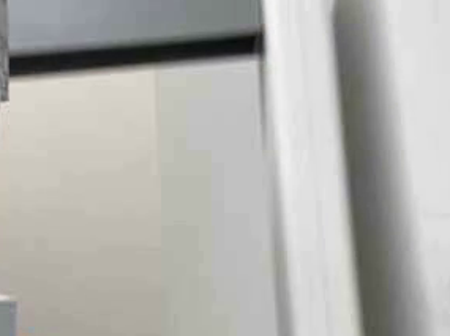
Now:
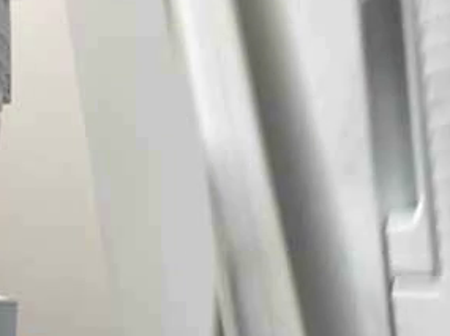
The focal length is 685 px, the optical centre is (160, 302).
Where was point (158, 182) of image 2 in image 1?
[232, 242]
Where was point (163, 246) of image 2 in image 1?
[230, 308]
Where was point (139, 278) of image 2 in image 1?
[202, 326]
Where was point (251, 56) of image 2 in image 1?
[352, 153]
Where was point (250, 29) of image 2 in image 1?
[354, 124]
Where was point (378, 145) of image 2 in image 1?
out of view
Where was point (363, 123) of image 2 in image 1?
out of view
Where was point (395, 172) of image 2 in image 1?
out of view
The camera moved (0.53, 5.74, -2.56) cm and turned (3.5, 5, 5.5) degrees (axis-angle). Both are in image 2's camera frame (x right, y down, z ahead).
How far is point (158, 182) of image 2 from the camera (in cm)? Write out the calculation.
Match in image 1: (232, 242)
Lens distortion: small
Corrected for the turn = (232, 242) rotated by (-3.5, -5, -5.5) degrees = (168, 280)
Shift in y = 280 - 182 = 98 px
Pixels from centre = 280 - 302 = -22 px
Depth = (focal length * move down - pixels from centre * move ahead) / shift = (685 * 5.74 - (-22) * (-2.56)) / 98 = (3931.9 - 56.32) / 98 = 3875.58 / 98 = 39.5 cm
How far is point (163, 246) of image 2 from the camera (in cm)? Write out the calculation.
Match in image 1: (230, 308)
Lens distortion: small
Corrected for the turn = (230, 308) rotated by (-3.5, -5, -5.5) degrees = (172, 346)
Shift in y = 346 - 246 = 100 px
Pixels from centre = 346 - 302 = 44 px
Depth = (focal length * move down - pixels from centre * move ahead) / shift = (685 * 5.74 - 44 * (-2.56)) / 100 = (3931.9 - (-112.64)) / 100 = 4044.54 / 100 = 40.4 cm
